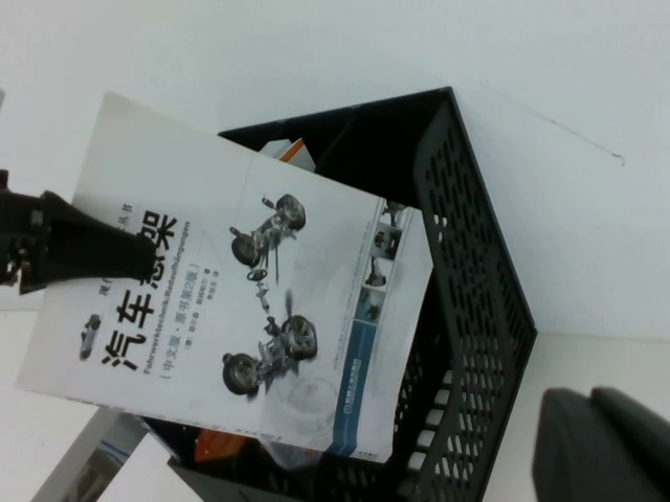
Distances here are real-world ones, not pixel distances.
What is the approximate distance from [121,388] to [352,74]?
0.298 metres

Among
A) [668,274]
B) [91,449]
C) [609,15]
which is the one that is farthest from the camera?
[91,449]

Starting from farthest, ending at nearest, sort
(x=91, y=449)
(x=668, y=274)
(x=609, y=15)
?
(x=91, y=449), (x=668, y=274), (x=609, y=15)

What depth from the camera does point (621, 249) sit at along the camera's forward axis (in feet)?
1.670

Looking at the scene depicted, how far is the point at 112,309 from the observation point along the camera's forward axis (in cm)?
37.1

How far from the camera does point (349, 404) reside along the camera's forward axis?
0.437m

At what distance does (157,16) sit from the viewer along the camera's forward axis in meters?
0.565

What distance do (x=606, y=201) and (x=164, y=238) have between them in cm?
32.5

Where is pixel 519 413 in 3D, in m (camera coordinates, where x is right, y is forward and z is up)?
(0.165, 0.564, -0.132)

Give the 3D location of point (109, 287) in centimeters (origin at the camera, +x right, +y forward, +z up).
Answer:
(-13.0, 37.0, -1.3)

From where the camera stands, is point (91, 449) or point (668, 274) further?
point (91, 449)

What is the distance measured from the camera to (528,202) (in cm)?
51.9

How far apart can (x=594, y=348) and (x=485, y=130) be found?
234 mm

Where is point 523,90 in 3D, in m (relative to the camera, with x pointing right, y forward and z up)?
(0.135, 0.451, 0.123)

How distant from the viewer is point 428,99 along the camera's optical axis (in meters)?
0.487

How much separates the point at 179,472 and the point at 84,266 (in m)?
0.281

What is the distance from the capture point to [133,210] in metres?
0.374

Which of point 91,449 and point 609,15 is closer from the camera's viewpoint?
point 609,15

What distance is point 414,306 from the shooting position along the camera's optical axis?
456mm

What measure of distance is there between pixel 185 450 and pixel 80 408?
378mm

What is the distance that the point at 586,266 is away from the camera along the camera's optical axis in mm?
538

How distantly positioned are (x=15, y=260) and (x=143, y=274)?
2.68 inches

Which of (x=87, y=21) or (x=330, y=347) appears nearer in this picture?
(x=330, y=347)
